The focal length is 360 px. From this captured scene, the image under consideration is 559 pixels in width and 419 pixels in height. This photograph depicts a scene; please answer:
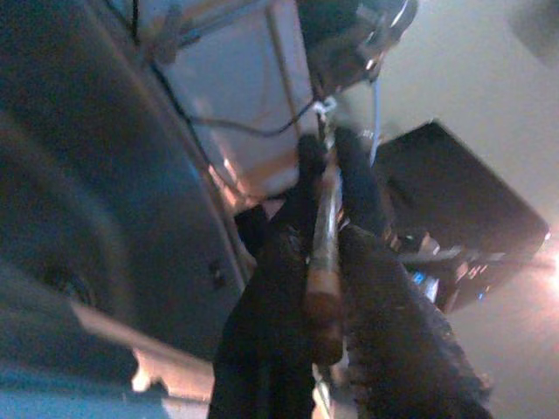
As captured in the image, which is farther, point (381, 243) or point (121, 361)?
point (121, 361)

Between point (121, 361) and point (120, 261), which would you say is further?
point (120, 261)

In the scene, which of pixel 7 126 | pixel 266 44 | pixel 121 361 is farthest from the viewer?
pixel 266 44

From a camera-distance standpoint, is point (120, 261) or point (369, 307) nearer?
point (369, 307)

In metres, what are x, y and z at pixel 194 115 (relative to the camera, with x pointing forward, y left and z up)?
(0.603, 0.151, 0.162)

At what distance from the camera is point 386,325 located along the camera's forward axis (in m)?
0.06

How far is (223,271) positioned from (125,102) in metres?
0.26

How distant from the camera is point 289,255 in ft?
0.26

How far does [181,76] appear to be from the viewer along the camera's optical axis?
0.54m

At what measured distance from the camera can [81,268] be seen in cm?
46.9

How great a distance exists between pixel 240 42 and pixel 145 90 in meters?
0.17

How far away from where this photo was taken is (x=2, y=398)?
8.9 cm

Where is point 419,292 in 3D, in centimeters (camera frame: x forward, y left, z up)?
(6.9, -2.7, -1.6)

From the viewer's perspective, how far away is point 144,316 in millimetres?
479

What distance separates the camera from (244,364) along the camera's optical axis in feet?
0.20

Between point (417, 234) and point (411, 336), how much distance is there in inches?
7.07

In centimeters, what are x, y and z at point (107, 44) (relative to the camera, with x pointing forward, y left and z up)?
(38.9, 19.4, 18.4)

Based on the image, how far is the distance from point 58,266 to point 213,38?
0.37m

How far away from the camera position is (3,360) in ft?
0.31

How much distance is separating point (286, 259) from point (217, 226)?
477 millimetres

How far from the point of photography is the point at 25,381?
9.7 centimetres

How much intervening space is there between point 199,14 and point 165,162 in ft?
0.67

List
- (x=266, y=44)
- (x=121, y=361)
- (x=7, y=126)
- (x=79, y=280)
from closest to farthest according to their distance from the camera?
(x=121, y=361), (x=7, y=126), (x=79, y=280), (x=266, y=44)
